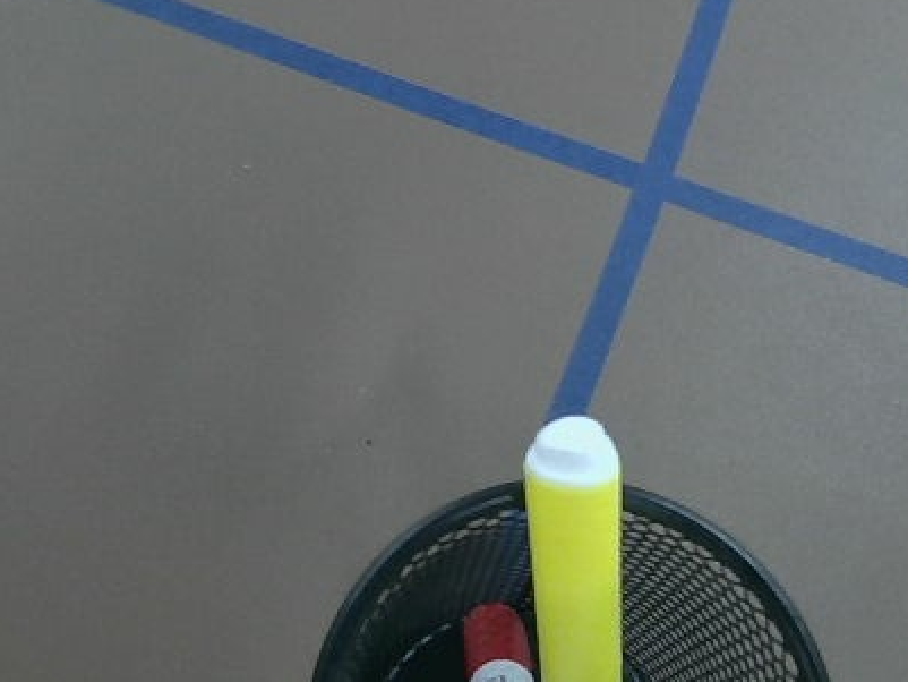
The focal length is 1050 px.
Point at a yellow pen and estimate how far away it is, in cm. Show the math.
Location: (571, 461)
Edge pixels: (534, 603), (620, 598)
Size in pixels = sqrt((620 - 534)^2 + (603 - 598)^2) = 86 px
True size: about 1.5 cm
Distance = focal length * true size / size in pixels = 1050 * 1.5 / 86 = 18.3 cm
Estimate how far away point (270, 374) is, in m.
0.296
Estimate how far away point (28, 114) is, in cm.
32.1
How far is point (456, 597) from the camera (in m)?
0.246
